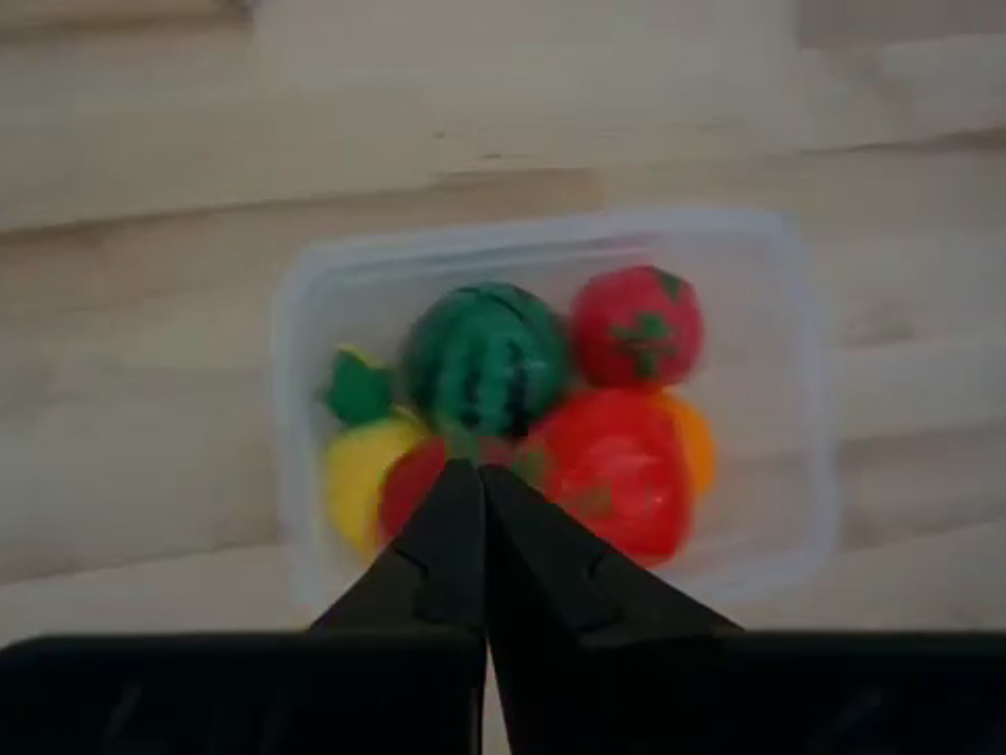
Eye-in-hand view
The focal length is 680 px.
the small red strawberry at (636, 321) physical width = 4.3 centimeters
